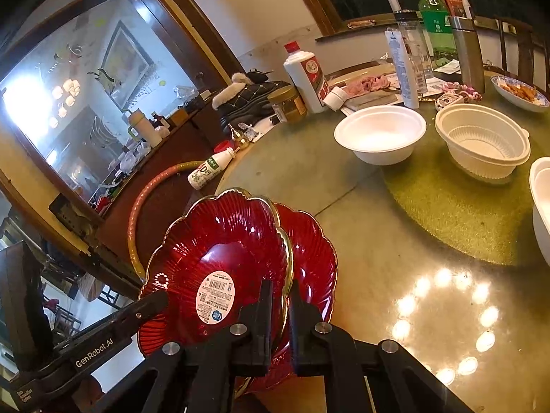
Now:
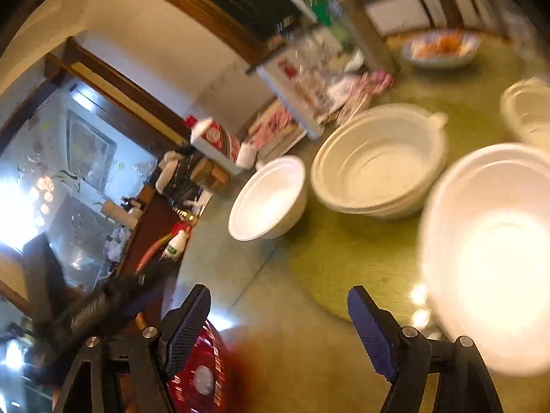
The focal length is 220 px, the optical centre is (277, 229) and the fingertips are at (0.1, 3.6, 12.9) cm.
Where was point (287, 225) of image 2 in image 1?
[394, 158]
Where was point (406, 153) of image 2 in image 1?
[493, 146]
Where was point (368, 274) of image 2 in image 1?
[469, 215]
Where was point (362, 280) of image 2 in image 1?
[465, 219]
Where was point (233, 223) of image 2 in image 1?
[341, 136]
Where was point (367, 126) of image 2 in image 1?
[475, 114]
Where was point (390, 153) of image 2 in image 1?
[482, 141]
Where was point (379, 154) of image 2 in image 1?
[473, 138]
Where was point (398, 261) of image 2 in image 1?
[490, 212]
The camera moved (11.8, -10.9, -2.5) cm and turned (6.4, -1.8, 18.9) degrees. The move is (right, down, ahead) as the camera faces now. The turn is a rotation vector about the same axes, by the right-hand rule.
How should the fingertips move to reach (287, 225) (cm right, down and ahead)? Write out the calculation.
In image 1: (394, 158)
Lens distortion: too large to triangulate
Estimated depth ~ 26.4 cm
Right of the camera = (x - centre x) * depth / focal length = (287 - 277) * 26.4 / 220 = 1.2 cm
Down from the camera = (y - centre y) * depth / focal length = (225 - 229) * 26.4 / 220 = -0.5 cm
Offset = (right, down, depth) - fingertips = (1.2, -0.5, 26.4) - (0.1, 3.6, 12.9) = (1.1, -4.1, 13.5) cm
Would the fingertips close on that exact spot? no
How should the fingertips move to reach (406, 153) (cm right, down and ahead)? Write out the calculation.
In image 1: (493, 146)
Lens distortion: too large to triangulate
Estimated depth ~ 21.2 cm
Right of the camera ~ 15.0 cm
Down from the camera ~ -8.7 cm
Offset = (right, down, depth) - fingertips = (15.0, -8.7, 21.2) - (0.1, 3.6, 12.9) = (14.9, -12.3, 8.3) cm
Would the fingertips close on that exact spot? no
